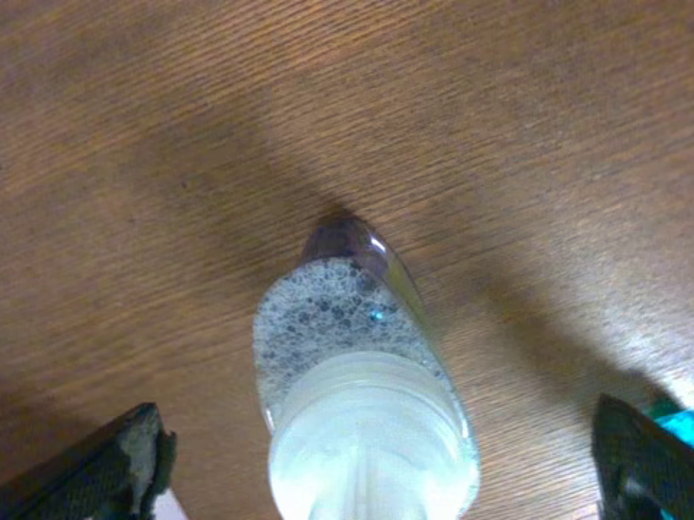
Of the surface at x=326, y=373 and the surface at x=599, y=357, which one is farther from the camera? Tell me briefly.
It's the surface at x=599, y=357.
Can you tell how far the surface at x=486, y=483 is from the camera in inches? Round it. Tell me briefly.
Roughly 9 inches.
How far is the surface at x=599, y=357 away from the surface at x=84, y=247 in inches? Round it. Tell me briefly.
About 10 inches apart.
